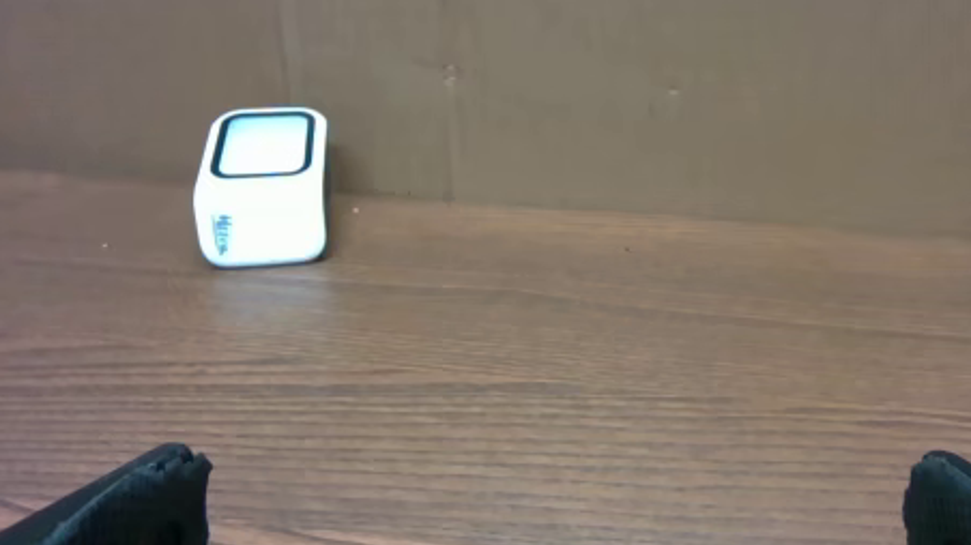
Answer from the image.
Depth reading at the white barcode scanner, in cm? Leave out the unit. 51.9
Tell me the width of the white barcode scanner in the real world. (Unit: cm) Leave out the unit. 9.0
